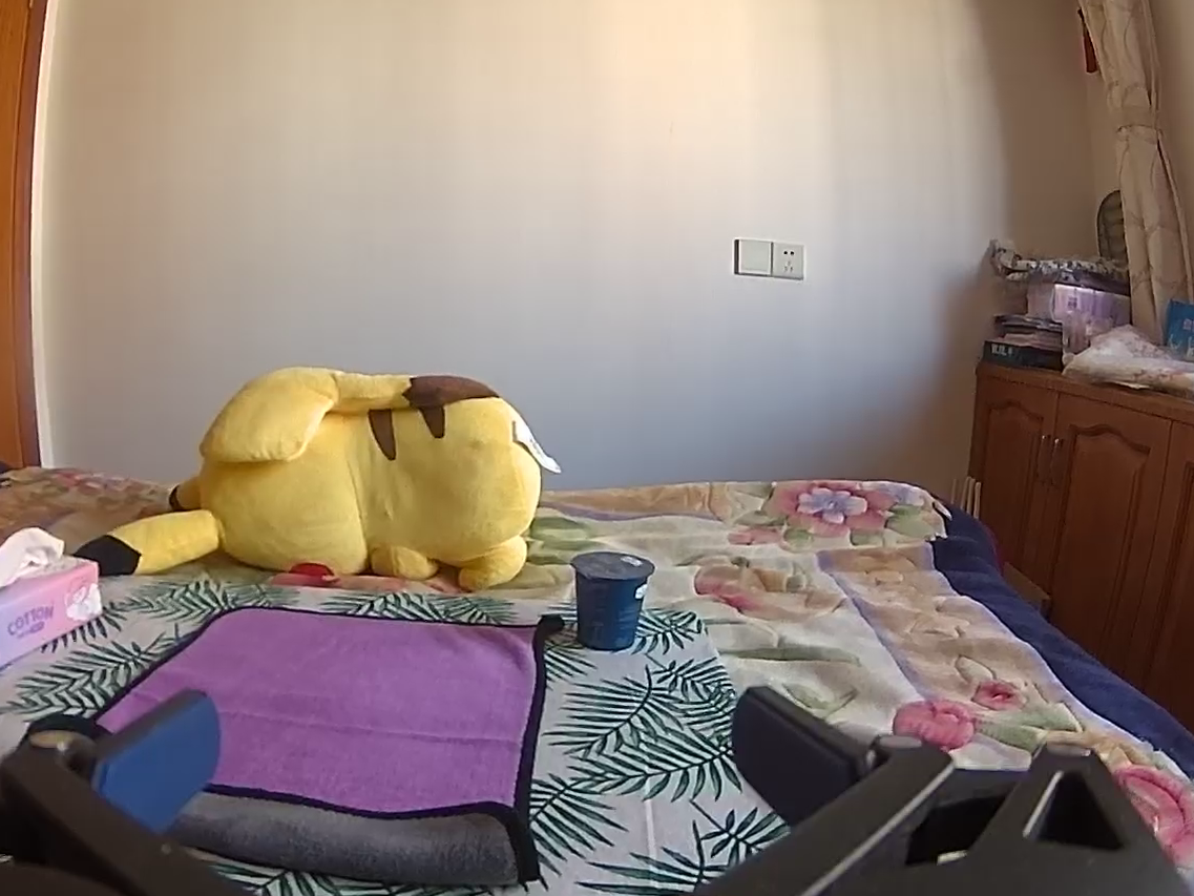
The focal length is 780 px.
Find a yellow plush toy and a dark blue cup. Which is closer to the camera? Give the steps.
Yellow plush toy: at (397, 475), depth ≈ 82.3 cm
Dark blue cup: at (607, 579), depth ≈ 60.2 cm
Comparison: 60.2 < 82.3
Closer to the camera: dark blue cup
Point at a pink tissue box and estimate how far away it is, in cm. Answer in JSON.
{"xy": [29, 612], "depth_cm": 55.1}
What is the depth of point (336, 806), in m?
0.39
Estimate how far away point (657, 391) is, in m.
1.78
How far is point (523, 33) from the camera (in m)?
1.60
